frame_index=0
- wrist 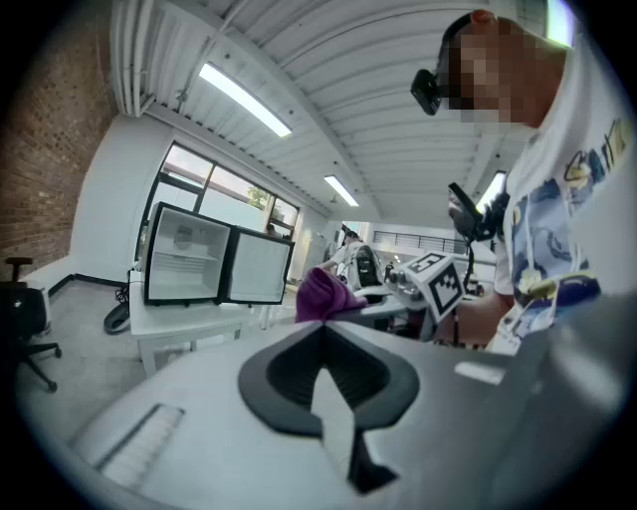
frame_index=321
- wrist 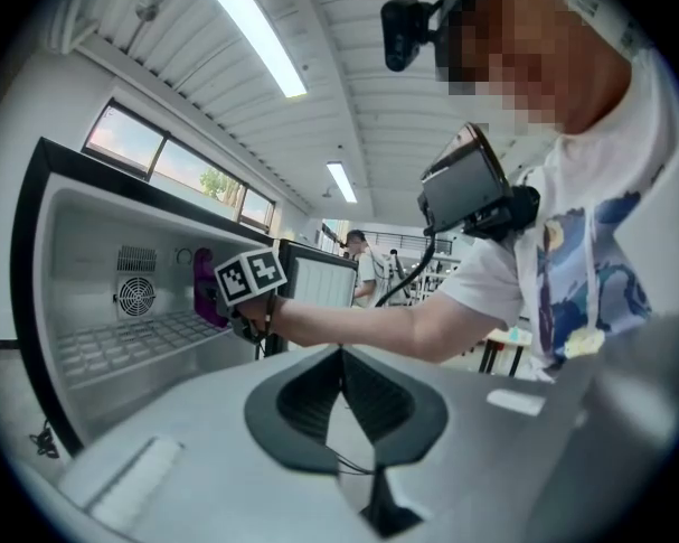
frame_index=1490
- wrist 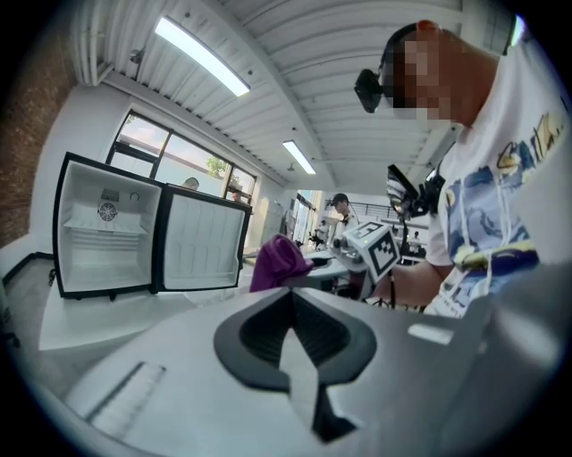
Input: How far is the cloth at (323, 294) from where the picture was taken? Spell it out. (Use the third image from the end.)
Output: Sixteen centimetres
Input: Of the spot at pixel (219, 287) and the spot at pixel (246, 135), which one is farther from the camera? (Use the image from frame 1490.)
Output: The spot at pixel (246, 135)
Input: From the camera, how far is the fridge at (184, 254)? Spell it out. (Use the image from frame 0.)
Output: Fifty-six centimetres
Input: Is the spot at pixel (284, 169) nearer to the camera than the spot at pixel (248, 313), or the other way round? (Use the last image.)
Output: The spot at pixel (248, 313)
